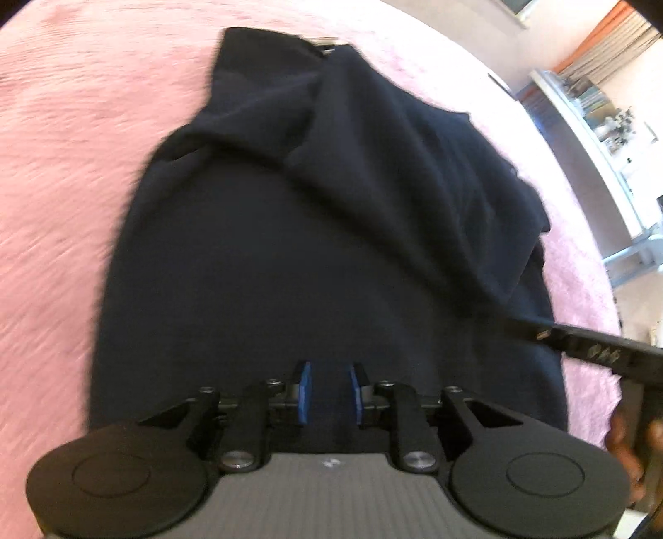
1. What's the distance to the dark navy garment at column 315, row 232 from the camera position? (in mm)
approx. 190 millimetres
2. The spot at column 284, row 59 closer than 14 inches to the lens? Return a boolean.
true
